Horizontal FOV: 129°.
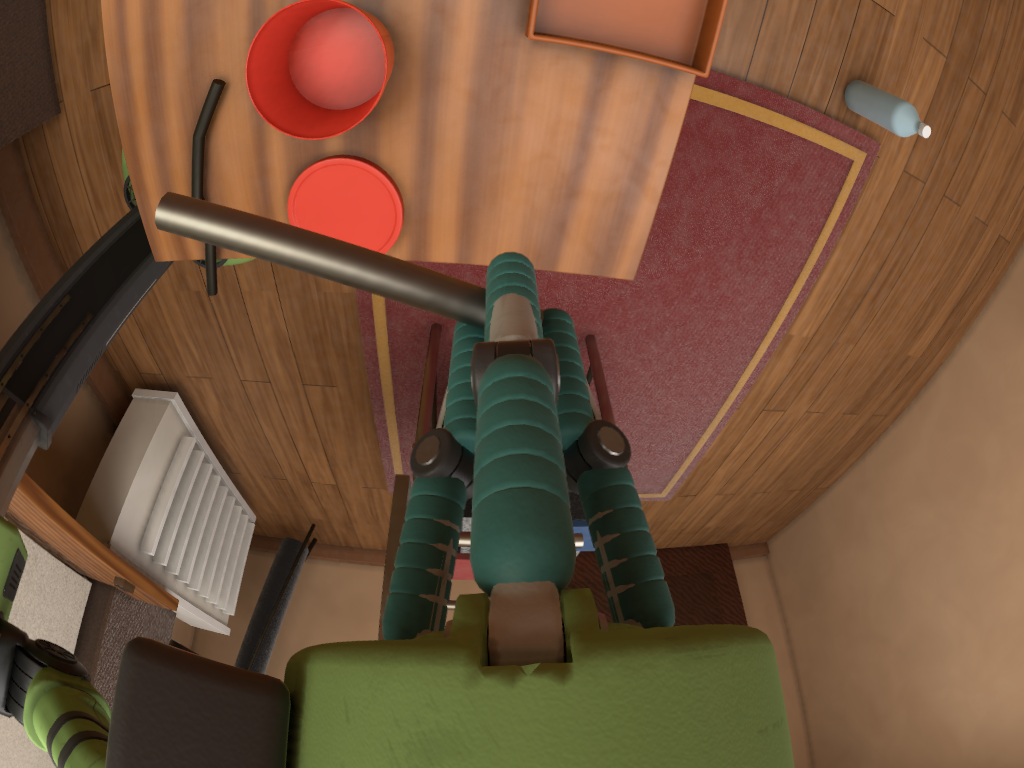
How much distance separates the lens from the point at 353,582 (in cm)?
266.1

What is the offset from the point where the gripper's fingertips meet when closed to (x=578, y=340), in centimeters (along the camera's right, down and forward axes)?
(21.8, -12.8, 135.0)

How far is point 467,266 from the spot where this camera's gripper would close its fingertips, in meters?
1.180

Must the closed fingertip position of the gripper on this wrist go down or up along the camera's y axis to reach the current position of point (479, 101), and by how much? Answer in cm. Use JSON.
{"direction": "up", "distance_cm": 19.6}

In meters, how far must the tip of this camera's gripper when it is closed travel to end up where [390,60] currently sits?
0.240

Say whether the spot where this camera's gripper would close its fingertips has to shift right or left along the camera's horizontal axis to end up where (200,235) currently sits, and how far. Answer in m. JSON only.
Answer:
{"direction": "left", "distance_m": 0.088}

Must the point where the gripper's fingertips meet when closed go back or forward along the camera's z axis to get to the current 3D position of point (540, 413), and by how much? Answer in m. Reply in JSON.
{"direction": "back", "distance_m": 0.062}

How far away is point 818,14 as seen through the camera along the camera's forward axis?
69.2cm

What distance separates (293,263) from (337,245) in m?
0.013

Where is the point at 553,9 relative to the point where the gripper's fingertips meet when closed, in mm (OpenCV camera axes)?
(28, -242, 106)

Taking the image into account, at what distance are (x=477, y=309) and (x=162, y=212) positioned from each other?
0.321 ft

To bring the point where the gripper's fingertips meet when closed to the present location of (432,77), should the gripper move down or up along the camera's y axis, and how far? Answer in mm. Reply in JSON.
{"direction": "up", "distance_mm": 209}

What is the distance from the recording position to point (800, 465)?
2245mm

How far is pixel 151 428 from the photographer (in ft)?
4.519

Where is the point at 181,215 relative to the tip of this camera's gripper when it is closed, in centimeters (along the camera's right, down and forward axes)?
(-9.3, -3.2, -3.5)

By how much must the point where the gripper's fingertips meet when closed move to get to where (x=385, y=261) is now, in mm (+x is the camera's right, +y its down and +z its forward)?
(-35, -18, -14)

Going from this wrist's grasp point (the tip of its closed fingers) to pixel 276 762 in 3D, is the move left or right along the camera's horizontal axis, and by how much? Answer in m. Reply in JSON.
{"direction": "left", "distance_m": 0.027}

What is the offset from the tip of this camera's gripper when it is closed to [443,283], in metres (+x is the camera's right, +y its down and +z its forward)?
(-0.020, -0.012, -0.009)

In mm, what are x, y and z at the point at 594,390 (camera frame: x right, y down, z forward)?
(305, 24, 1664)
